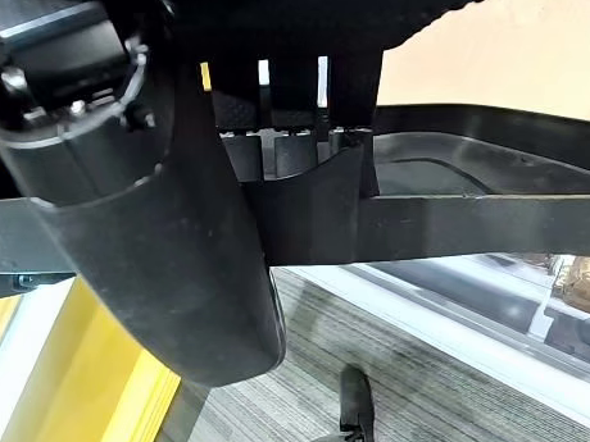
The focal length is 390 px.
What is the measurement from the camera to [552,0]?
16.30 inches

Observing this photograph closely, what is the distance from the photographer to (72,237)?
58 mm

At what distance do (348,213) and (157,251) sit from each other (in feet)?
0.153

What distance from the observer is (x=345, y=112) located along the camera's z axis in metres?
0.104

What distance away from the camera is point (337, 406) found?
813 millimetres

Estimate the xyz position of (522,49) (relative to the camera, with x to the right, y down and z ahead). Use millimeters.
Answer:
(238, -182, 426)

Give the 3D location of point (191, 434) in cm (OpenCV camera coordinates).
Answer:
(-26.1, 53.3, 98.0)

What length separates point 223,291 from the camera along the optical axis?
0.074m

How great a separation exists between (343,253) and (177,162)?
0.052 m

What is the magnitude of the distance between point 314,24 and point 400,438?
0.823 metres

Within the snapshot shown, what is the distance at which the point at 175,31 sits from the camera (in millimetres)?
58

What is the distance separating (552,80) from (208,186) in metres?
0.455

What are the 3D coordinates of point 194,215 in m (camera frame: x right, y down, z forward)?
(-0.017, -0.001, 0.064)

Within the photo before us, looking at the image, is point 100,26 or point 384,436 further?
point 384,436

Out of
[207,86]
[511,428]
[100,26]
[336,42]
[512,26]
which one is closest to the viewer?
[100,26]

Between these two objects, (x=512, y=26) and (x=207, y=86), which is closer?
(x=207, y=86)

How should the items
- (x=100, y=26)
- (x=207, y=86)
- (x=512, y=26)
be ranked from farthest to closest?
1. (x=512, y=26)
2. (x=207, y=86)
3. (x=100, y=26)

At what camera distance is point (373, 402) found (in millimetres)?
782

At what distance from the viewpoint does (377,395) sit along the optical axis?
2.563 feet

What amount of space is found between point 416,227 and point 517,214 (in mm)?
29

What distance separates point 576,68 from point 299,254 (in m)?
0.434

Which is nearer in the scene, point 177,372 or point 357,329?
point 177,372

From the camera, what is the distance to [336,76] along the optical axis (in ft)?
0.317
